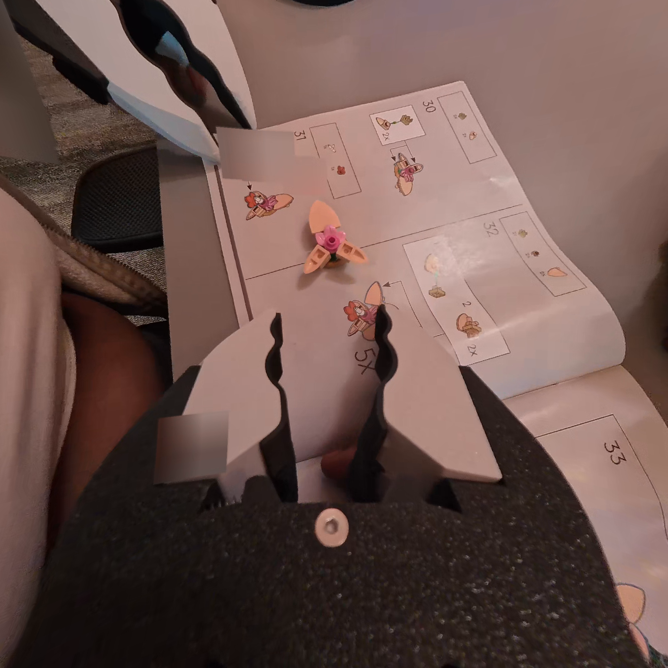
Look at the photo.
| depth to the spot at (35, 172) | 104.6 centimetres |
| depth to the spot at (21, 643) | 4.1 centimetres |
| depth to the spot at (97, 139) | 107.9 centimetres |
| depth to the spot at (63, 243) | 20.3 centimetres |
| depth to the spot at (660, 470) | 12.3 centimetres |
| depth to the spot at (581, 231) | 15.7 centimetres |
